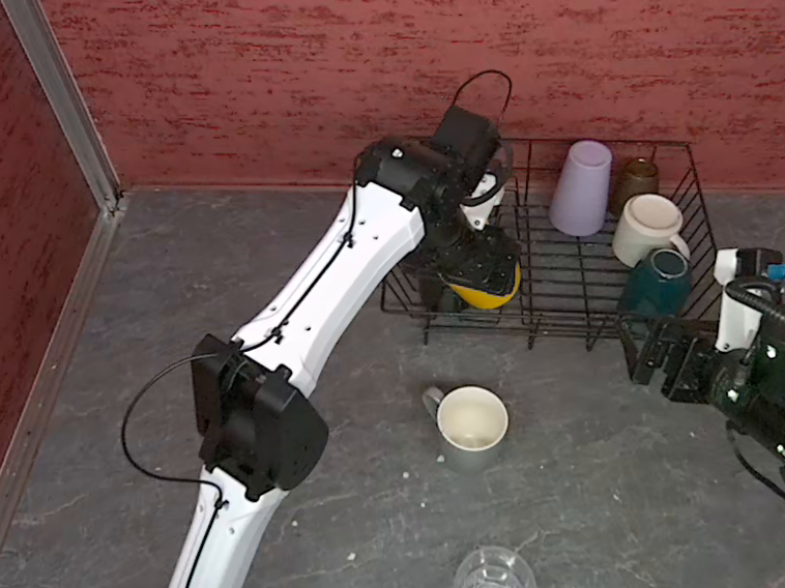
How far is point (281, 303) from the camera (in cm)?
58.8
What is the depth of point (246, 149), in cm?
120.4
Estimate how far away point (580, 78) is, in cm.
110.0
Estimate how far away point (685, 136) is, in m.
1.190
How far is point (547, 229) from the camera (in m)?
1.169
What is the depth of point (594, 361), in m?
1.029
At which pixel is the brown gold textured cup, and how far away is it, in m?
(640, 175), 1.129 m
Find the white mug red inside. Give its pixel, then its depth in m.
(649, 223), 1.066 m
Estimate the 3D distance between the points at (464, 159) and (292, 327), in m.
0.234
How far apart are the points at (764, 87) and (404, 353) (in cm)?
66.5
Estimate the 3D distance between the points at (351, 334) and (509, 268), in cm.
33.9
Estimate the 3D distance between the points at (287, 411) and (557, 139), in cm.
76.0
